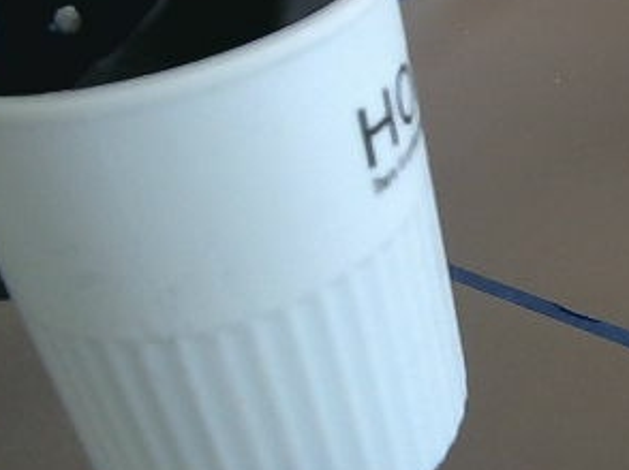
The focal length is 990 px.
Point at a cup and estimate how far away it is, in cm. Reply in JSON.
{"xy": [210, 229], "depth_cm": 16.1}
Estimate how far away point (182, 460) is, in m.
0.183
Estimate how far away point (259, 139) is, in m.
0.158
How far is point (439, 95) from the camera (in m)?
0.679
